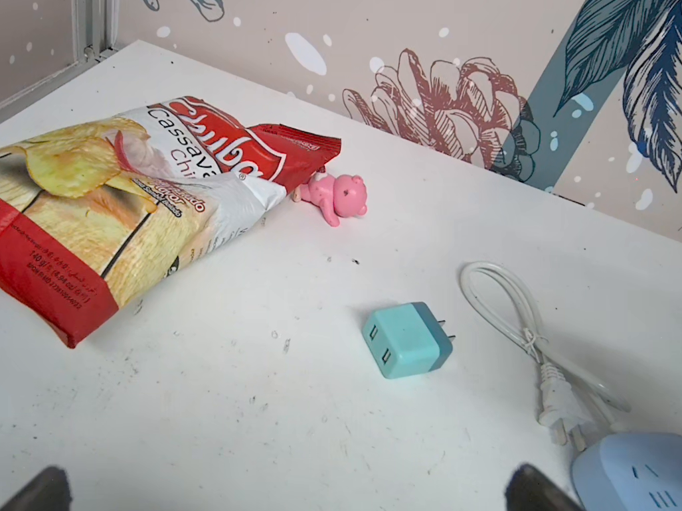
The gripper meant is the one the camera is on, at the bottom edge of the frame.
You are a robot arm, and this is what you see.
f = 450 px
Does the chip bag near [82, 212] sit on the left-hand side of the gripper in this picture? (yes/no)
yes
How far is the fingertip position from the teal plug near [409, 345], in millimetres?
215 mm
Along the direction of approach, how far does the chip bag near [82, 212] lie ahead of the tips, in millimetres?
173 mm
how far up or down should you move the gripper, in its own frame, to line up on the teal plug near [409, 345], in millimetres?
down: 105 mm
